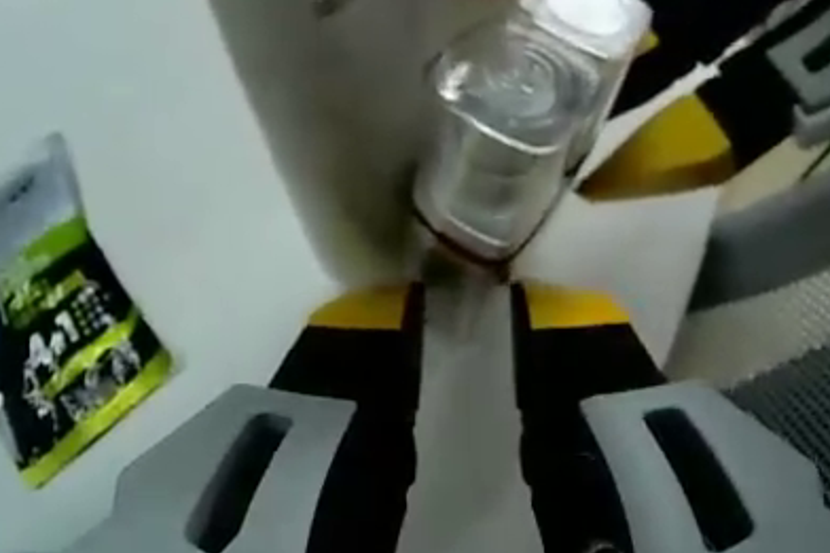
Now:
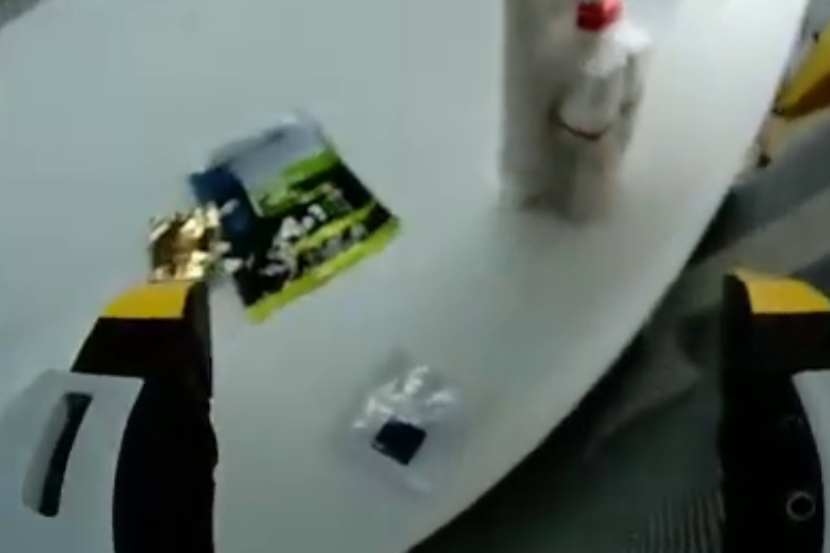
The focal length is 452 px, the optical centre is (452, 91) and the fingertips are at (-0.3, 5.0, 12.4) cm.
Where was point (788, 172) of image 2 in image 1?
[815, 219]
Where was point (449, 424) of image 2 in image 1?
out of view
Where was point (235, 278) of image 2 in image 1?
[7, 420]
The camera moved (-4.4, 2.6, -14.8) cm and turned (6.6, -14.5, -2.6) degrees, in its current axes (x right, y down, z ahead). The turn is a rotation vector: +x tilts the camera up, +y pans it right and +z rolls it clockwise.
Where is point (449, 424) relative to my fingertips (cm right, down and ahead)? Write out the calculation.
Match in image 1: out of view, so can't triangulate
Depth by eye ≈ 18.5 cm
Right of the camera ≈ -0.1 cm
Down from the camera ≈ 17.0 cm
Offset = (right, down, depth) - fingertips = (-0.1, 17.0, 18.5) - (-0.3, 5.0, 12.4) = (0.2, 12.0, 6.1) cm
Between the fingers? no
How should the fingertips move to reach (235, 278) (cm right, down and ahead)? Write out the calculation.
Match in image 1: (7, 420)
Lens distortion: too large to triangulate
Depth by eye ≈ 25.2 cm
Right of the camera ≈ -14.2 cm
Down from the camera ≈ 12.2 cm
Offset = (right, down, depth) - fingertips = (-14.2, 12.2, 25.2) - (-0.3, 5.0, 12.4) = (-13.9, 7.2, 12.8) cm
Between the fingers? no
